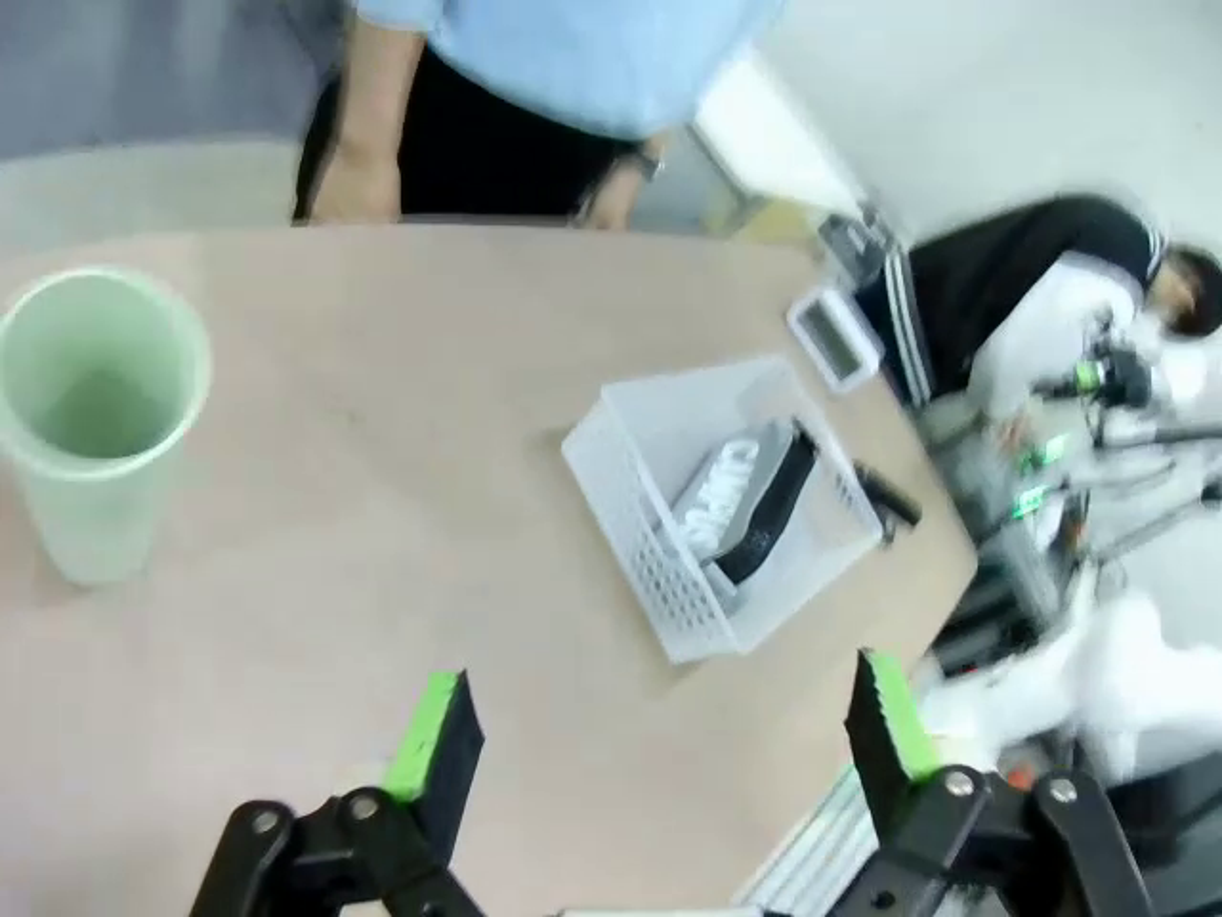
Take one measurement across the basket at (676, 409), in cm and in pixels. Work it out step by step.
True size ≈ 21.8 cm
Opposite edges: (661, 375), (788, 615)
Apparent size = √((788 − 661)² + (615 − 375)²) = 272 px
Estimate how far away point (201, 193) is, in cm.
132.6
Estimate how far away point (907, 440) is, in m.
1.017
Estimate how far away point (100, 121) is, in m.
1.180
